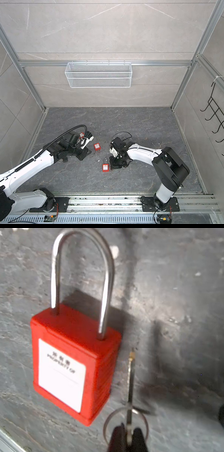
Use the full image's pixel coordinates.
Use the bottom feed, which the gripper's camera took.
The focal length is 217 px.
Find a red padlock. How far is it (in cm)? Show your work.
Pixel: (74, 361)
Edges: (59, 407), (97, 230)
Size in pixels = √((97 − 59)² + (407 − 230)²) = 181 px
Real size ≈ 8.4 cm
Distance = focal length × real size / size in pixels = 217 × 8.4 / 181 = 10.1 cm
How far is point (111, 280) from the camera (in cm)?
8.6
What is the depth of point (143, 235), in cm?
8.1
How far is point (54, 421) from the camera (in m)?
0.164
